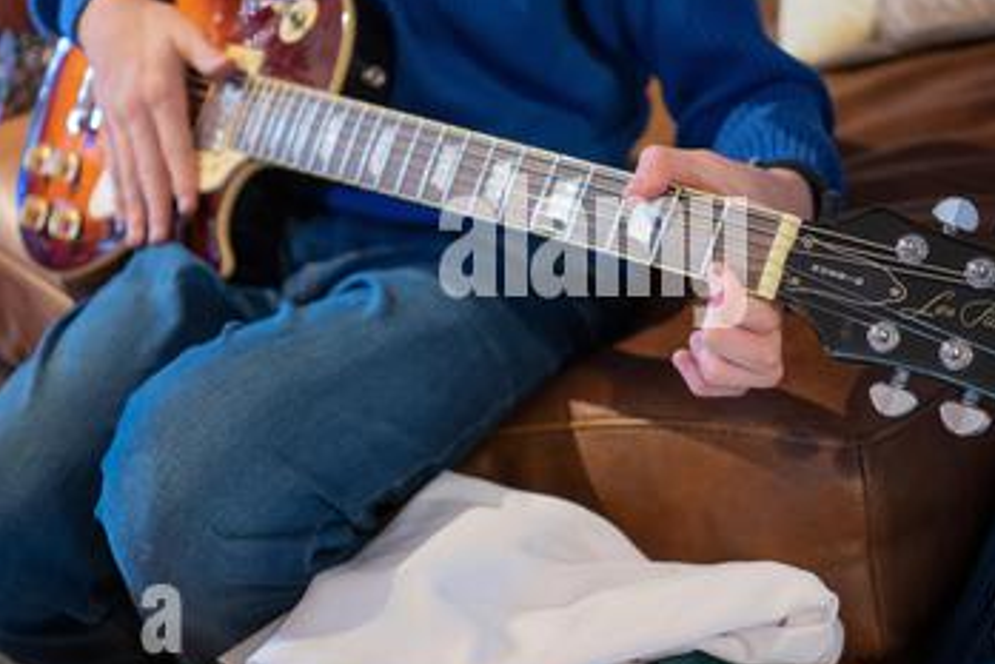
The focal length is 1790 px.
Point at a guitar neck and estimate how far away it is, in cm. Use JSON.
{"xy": [494, 180], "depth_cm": 113.9}
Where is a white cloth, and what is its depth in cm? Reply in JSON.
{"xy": [537, 599], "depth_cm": 112.8}
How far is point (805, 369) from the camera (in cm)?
117.1
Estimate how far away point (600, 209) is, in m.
1.094
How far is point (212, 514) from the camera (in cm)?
111.6
